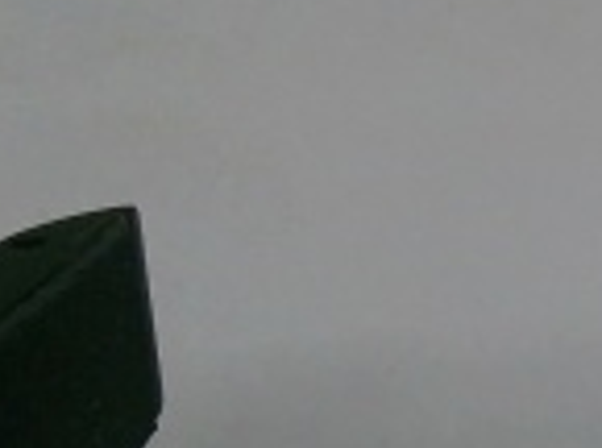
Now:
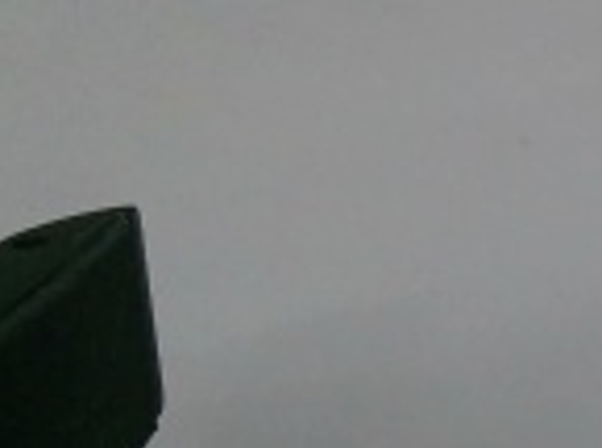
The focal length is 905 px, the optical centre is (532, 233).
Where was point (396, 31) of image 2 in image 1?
[541, 51]
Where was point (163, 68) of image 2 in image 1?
[334, 58]
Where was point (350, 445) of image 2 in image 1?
[498, 417]
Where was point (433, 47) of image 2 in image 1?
[575, 70]
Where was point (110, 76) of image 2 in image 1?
[287, 59]
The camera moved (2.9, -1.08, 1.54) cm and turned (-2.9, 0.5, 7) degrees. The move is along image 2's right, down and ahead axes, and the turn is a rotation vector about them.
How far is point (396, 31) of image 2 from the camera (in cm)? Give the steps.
Match in image 1: (541, 51)
Lens distortion: small
Corrected for the turn = (541, 51) rotated by (2.9, -0.5, -7) degrees = (508, 4)
Shift in x = 508 - 396 = 112 px
Pixels from centre = 508 - 532 = -24 px
Depth = (focal length * move right - pixels from centre * move ahead) / shift = (905 * 2.9 - (-24) * 1.54) / 112 = (2624.5 - (-36.96)) / 112 = 2661.46 / 112 = 23.8 cm
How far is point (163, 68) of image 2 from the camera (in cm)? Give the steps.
Match in image 1: (334, 58)
Lens distortion: small
Corrected for the turn = (334, 58) rotated by (2.9, -0.5, -7) degrees = (301, 36)
Shift in x = 301 - 163 = 138 px
Pixels from centre = 301 - 532 = -231 px
Depth = (focal length * move right - pixels from centre * move ahead) / shift = (905 * 2.9 - (-231) * 1.54) / 138 = (2624.5 - (-355.74)) / 138 = 2980.24 / 138 = 21.6 cm
